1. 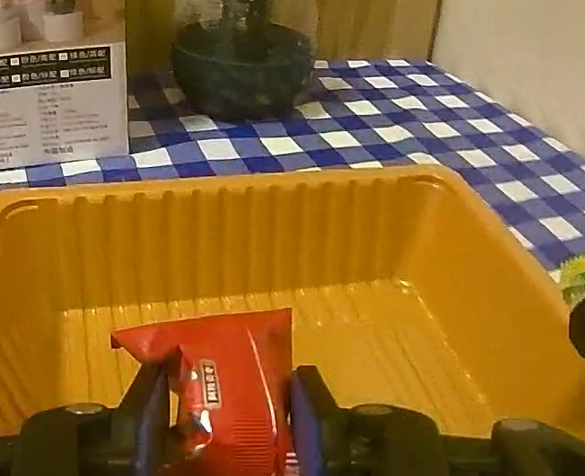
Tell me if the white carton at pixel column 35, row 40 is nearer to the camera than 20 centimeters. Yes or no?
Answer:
no
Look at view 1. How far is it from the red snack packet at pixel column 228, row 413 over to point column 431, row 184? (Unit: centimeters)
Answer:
27.7 centimeters
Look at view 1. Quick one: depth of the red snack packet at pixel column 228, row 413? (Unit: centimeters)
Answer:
14.3 centimeters
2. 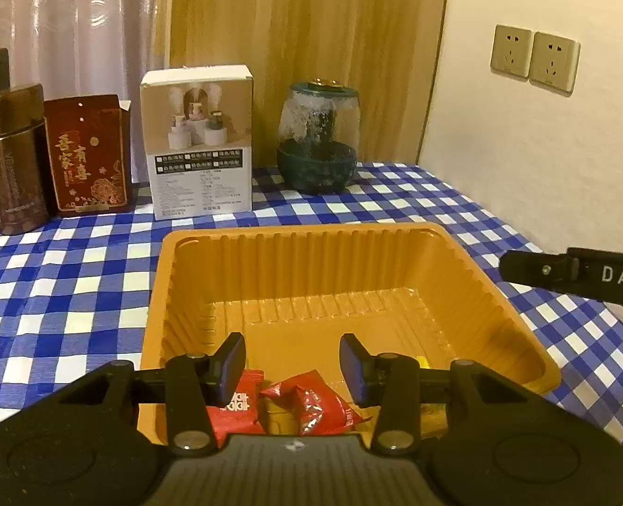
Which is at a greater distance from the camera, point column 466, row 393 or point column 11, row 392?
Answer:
point column 11, row 392
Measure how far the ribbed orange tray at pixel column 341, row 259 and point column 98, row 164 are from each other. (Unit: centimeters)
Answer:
33.1 centimeters
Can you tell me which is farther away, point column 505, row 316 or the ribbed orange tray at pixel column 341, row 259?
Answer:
the ribbed orange tray at pixel column 341, row 259
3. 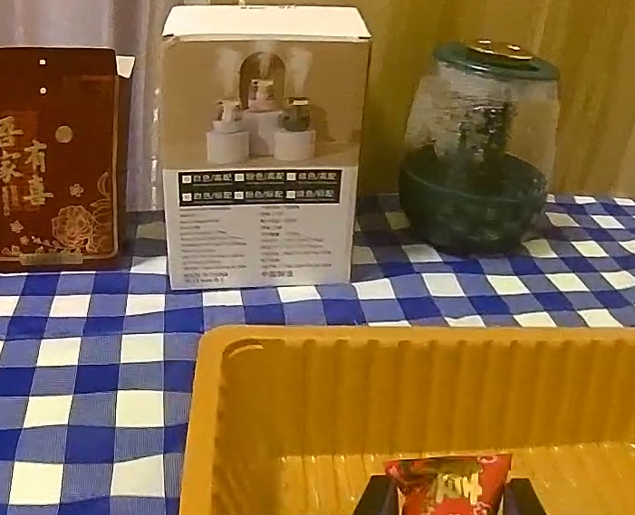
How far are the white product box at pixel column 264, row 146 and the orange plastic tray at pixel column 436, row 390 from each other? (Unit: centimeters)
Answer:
20.0 centimeters
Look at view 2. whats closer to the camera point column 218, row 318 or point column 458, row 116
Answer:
point column 218, row 318
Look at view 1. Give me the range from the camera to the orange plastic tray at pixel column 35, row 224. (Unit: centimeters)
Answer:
33.1 centimeters
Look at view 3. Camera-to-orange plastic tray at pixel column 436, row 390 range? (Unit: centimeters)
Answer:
33.9 centimeters
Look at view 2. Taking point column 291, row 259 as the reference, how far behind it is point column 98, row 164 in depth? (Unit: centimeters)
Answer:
6.1 centimeters
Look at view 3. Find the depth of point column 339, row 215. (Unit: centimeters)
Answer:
47.4 centimeters
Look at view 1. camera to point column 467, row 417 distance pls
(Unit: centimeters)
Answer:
32.7 centimeters
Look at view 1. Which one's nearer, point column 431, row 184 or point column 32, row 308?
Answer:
point column 32, row 308
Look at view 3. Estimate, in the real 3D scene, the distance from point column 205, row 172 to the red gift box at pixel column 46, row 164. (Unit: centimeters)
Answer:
11.8 centimeters
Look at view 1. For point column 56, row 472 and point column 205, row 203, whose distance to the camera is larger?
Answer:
point column 205, row 203
